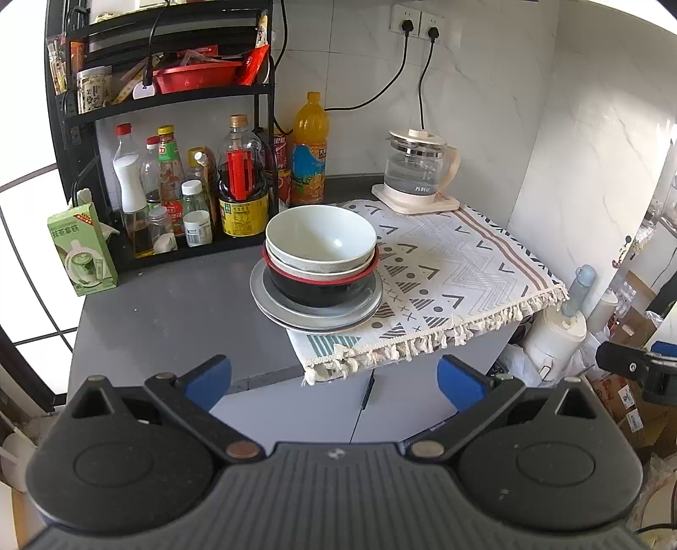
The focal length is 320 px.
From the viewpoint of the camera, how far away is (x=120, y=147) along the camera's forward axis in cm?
48.5

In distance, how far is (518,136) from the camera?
996 mm

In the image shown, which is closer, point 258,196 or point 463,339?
point 463,339

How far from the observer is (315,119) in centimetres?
62.4

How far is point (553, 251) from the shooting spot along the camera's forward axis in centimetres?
111.2

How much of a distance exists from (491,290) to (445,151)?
16.36 inches

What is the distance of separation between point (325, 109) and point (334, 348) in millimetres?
568

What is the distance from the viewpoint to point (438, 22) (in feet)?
2.006

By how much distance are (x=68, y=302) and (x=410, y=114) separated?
1165mm

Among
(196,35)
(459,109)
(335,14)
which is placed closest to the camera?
(196,35)

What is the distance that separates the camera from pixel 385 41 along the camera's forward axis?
618 mm

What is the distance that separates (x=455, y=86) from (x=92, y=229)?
98.7 cm

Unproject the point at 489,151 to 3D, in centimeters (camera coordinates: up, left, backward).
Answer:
(48.1, -56.9, -98.8)

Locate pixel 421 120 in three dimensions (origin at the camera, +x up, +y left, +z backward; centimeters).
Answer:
(47.3, -25.3, -80.9)

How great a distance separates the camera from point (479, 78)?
0.774 m

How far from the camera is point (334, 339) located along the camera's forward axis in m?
0.439

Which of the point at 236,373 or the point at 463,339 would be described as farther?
the point at 463,339

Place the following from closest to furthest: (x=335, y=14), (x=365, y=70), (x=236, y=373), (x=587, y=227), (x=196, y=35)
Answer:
(x=236, y=373) < (x=196, y=35) < (x=335, y=14) < (x=365, y=70) < (x=587, y=227)

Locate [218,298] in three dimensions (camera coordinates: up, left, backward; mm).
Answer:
(-27, 192, -497)

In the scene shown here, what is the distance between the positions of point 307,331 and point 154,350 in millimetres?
231

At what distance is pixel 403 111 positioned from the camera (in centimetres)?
77.2

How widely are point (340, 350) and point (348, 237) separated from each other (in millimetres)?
168

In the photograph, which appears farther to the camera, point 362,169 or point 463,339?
point 362,169
